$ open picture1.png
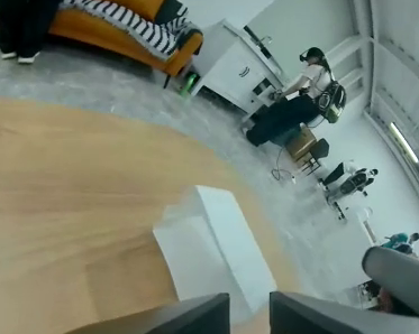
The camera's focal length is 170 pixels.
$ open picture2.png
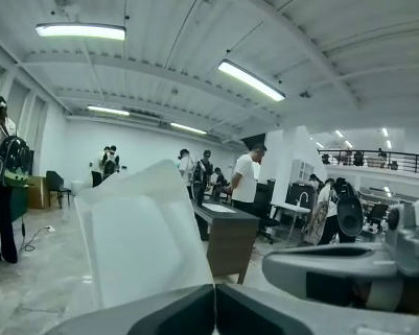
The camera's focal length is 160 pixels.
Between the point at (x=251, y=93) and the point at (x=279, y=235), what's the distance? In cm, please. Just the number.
292
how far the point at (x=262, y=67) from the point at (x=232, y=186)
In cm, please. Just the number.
185
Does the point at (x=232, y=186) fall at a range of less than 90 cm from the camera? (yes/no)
no
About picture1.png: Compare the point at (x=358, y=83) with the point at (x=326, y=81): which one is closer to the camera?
point at (x=326, y=81)
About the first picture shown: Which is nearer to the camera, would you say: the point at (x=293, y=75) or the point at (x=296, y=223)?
point at (x=296, y=223)
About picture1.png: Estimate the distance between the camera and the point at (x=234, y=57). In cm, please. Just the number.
161
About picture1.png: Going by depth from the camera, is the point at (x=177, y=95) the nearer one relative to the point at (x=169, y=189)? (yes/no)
no
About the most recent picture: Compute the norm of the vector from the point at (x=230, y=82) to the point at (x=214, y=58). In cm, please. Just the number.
64
